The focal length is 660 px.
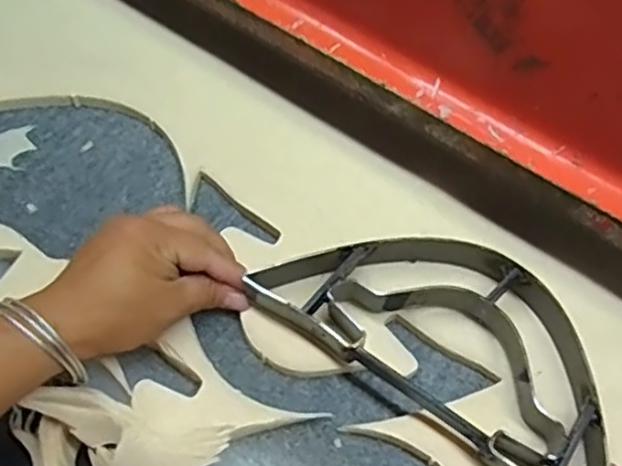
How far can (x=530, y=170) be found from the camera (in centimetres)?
39.2

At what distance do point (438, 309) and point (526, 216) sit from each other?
0.273 ft

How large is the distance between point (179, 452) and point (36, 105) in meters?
0.311

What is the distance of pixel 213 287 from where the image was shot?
16.73 inches

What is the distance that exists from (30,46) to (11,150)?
0.108m

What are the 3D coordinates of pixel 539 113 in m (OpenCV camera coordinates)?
(0.136, -0.070, 0.393)

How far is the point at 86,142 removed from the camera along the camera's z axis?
0.518m

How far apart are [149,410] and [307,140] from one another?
0.232 metres

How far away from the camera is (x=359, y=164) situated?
0.494 m

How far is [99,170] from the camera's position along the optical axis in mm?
505

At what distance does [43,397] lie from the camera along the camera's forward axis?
39.1 centimetres

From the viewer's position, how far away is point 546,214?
0.412 meters

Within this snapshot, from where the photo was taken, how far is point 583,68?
35.1 cm

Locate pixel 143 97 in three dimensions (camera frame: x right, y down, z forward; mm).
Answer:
(-132, -106, 553)

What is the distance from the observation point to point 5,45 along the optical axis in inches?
22.54

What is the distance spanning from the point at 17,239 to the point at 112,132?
4.45 inches

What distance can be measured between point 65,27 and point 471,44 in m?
0.353

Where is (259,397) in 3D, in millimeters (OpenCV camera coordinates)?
(-32, 106, 420)
